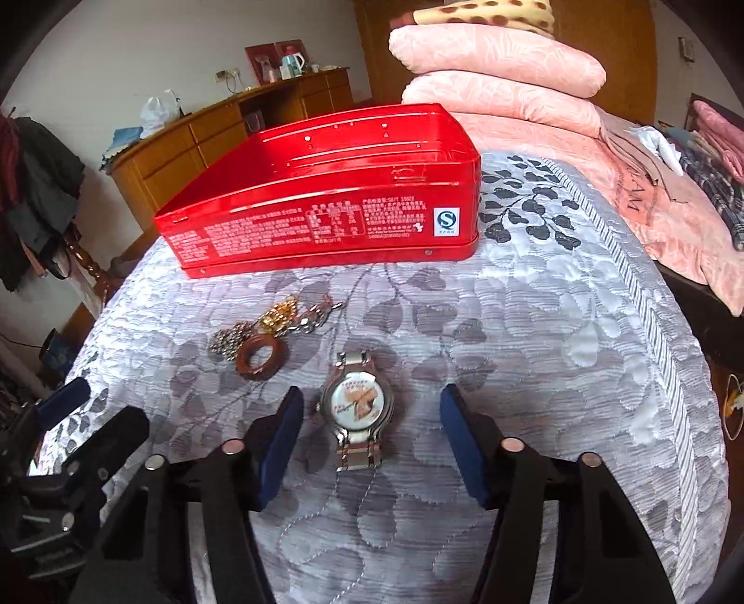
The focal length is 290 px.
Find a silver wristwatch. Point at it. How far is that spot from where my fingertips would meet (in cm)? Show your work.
Where the fingertips would meet: at (374, 395), depth ≈ 12.9 cm
Silver wristwatch: at (355, 405), depth ≈ 11.3 cm
Forward = object depth - fingertip depth = 11.3 - 12.9 = -1.6 cm
Right of the fingertips ≈ -0.8 cm
Down from the fingertips ≈ 0.0 cm
Total distance = √(forward² + right² + down²) = √((-1.6)² + (-0.8)² + 0.0²) = 1.8 cm
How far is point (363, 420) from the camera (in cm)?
11.0
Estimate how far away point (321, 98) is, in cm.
188.0
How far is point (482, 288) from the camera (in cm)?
16.2
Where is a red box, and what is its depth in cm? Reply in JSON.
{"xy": [375, 183], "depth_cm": 14.4}
